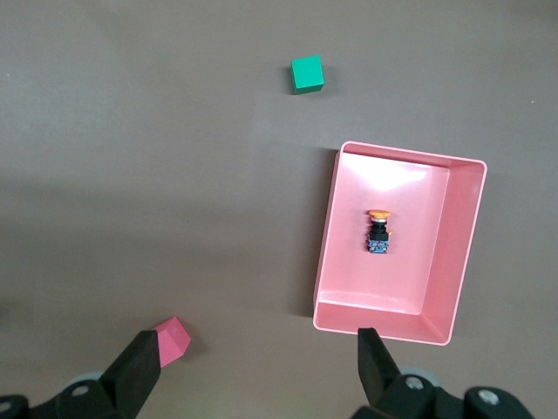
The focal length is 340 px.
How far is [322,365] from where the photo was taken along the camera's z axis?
0.69 meters

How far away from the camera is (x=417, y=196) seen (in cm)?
64.7

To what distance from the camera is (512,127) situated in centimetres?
62.9

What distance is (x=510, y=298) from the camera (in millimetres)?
671

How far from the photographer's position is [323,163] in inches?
25.21

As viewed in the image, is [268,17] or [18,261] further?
[18,261]

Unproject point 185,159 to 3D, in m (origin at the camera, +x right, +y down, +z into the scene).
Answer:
(-0.182, -0.098, 0.640)

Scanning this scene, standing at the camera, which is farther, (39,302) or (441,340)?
(39,302)

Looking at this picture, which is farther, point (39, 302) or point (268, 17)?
point (39, 302)

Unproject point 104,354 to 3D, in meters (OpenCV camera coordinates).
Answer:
(-0.366, 0.298, 0.692)

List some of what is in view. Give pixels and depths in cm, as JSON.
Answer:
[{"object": "green cube", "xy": [306, 75], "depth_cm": 57.4}, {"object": "tray", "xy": [325, 236], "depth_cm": 61.4}, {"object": "red cube", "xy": [170, 340], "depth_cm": 61.6}]

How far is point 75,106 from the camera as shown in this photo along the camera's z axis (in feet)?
2.06

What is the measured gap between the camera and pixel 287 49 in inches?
24.15

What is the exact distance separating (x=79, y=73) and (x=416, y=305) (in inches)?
30.96

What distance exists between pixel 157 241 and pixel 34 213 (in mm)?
246

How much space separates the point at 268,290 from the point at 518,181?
0.53 meters

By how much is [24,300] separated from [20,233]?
139 millimetres

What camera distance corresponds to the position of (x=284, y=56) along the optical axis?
615 millimetres
